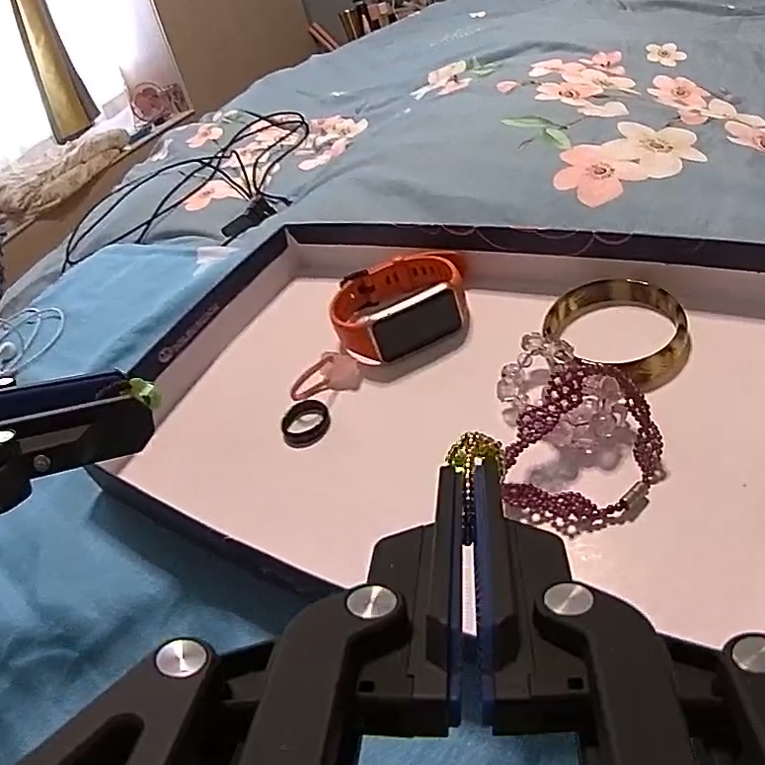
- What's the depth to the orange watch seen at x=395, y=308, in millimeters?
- 266 mm.
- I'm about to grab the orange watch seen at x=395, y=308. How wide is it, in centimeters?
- roughly 6.2 cm
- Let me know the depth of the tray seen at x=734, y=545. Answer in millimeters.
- 169 mm, roughly.
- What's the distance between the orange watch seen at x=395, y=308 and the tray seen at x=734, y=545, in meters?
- Around 0.169 m, point to point.
